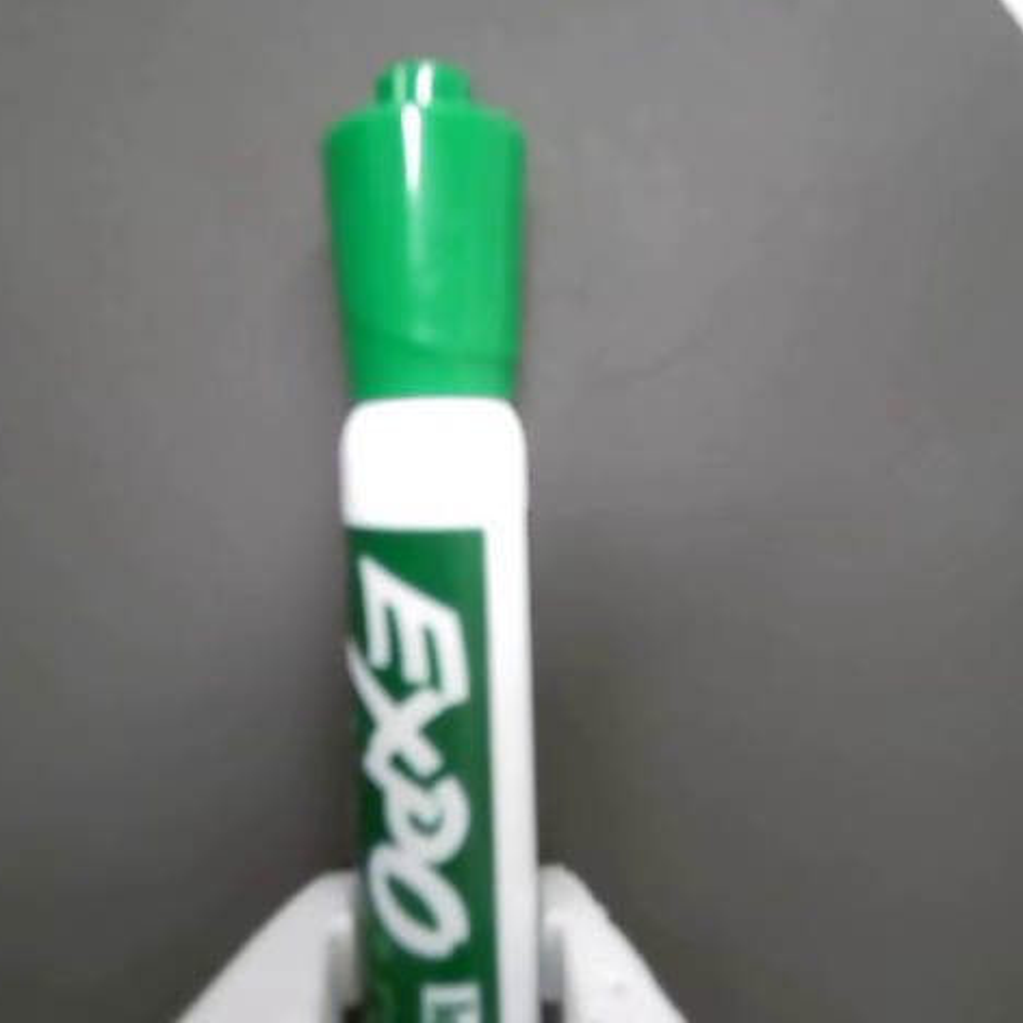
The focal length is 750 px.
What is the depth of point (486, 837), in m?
0.077
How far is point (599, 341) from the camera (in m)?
0.087
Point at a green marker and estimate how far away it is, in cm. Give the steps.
Location: (423, 165)
Edges: (348, 544), (526, 540)
Size in pixels = √((526 - 348)² + (544 - 540)²) = 178 px
Actual size ≈ 1.8 cm
Depth = focal length · actual size / size in pixels = 750 · 1.8 / 178 = 7.6 cm
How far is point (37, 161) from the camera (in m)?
0.090
